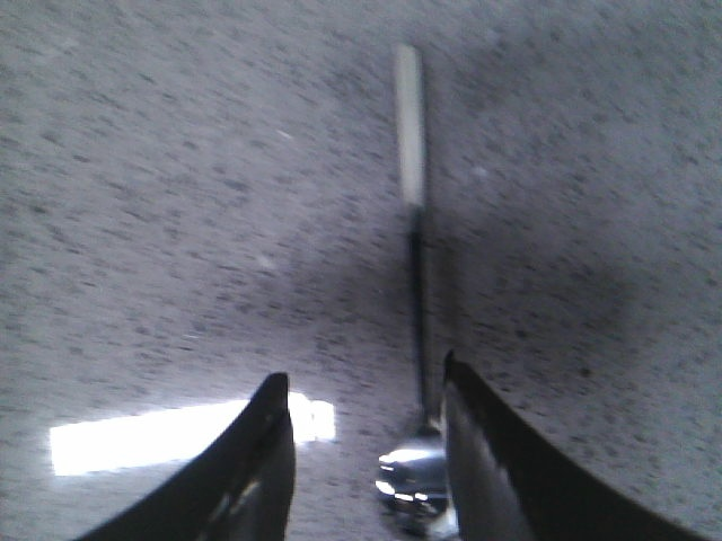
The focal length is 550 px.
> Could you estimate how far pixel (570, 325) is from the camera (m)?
roughly 0.206 metres
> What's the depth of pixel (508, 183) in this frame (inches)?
roughly 8.1 inches
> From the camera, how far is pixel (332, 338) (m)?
roughly 0.206 metres
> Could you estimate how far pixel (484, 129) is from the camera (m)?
roughly 0.208 metres
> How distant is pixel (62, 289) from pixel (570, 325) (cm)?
roughly 18.8 centimetres
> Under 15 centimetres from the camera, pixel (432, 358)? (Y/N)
N
